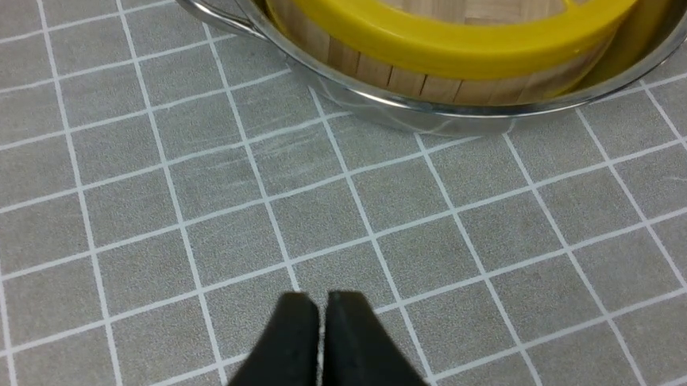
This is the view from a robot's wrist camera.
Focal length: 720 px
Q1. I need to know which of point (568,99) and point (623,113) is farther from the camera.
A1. Point (623,113) sits farther back.

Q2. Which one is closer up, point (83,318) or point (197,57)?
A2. It's point (83,318).

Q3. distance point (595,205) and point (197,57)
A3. About 24.5 centimetres apart.

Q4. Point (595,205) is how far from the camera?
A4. Maybe 40.2 centimetres.

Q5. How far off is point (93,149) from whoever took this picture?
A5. Approximately 39.6 centimetres.

